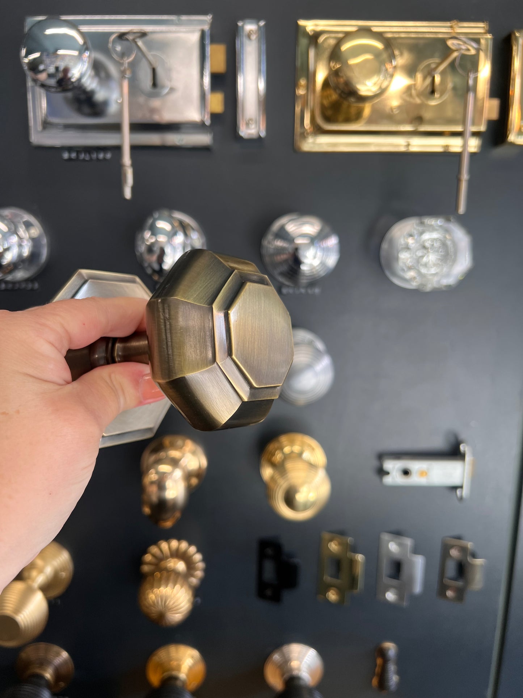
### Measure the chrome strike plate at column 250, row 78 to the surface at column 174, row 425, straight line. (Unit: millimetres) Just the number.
295

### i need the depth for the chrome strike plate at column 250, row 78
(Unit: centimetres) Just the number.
40.4

